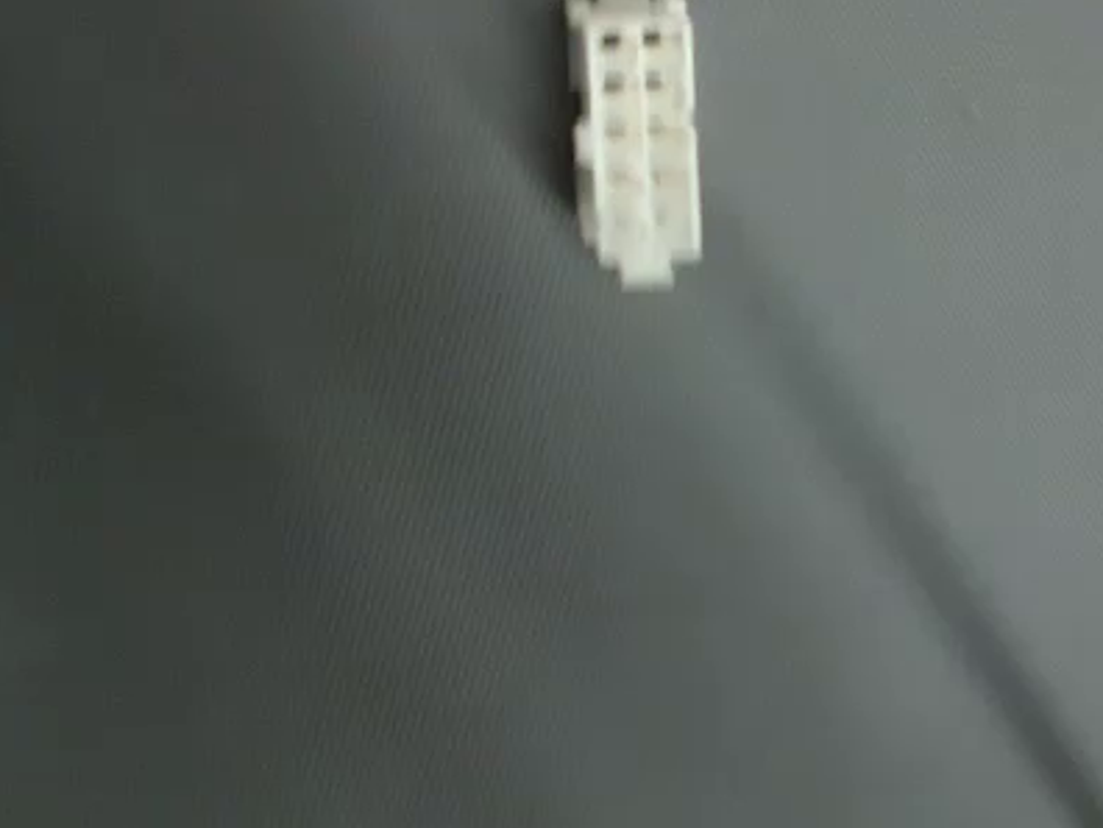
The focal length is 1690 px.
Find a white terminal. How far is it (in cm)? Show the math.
Location: (630, 124)
Endpoints: (574, 127), (694, 119)
Span in pixels = √((694 - 574)² + (127 - 119)²) = 120 px
True span ≈ 1.2 cm
Distance = focal length · true span / span in pixels = 1690 · 1.2 / 120 = 16.9 cm
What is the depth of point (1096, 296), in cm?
19.9
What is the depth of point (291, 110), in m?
0.177
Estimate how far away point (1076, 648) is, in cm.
20.9
